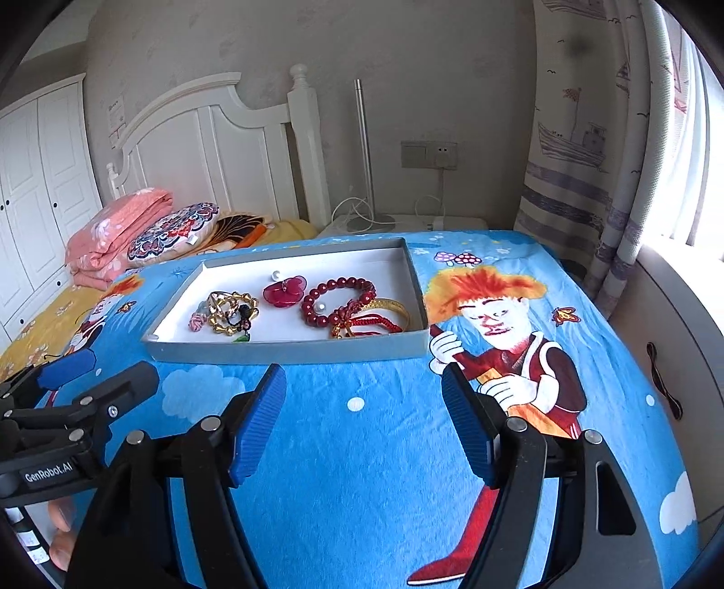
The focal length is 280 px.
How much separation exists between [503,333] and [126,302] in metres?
0.541

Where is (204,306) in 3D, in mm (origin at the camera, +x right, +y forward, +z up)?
(-190, 294, -8)

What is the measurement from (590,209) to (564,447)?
58.4 centimetres

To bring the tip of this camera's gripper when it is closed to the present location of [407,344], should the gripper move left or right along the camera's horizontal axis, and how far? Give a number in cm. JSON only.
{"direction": "right", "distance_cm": 3.3}

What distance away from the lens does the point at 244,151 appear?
2.799 feet

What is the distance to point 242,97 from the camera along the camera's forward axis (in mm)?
761

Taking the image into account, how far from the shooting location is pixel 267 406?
93 mm

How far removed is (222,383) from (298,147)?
80.4 cm

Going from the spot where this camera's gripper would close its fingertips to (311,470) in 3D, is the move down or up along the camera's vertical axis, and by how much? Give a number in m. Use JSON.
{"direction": "down", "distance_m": 0.075}

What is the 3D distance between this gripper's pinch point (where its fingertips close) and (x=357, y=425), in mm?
75

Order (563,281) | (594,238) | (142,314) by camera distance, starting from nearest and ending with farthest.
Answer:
(563,281) < (142,314) < (594,238)

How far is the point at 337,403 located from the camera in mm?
199

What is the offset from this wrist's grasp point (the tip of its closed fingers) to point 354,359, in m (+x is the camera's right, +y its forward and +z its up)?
(-0.009, 0.098, -0.013)

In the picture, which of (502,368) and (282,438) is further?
(502,368)

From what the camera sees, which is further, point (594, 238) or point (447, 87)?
point (447, 87)

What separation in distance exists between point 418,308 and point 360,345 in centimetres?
7.1

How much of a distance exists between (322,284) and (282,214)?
0.783m

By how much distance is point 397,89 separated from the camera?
2.169ft

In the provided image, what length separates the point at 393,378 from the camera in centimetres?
21.3

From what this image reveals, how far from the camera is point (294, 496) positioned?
141mm

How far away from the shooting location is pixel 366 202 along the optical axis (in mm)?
809

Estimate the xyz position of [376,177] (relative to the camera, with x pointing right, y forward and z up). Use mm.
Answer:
(41, 849, 397)

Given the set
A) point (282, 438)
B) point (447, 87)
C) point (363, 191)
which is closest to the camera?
point (282, 438)

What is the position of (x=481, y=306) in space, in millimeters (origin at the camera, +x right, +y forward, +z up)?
(121, 270, -7)

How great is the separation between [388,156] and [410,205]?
0.583 feet

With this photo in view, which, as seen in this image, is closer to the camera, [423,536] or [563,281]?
[423,536]

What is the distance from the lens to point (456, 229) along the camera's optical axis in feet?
2.506
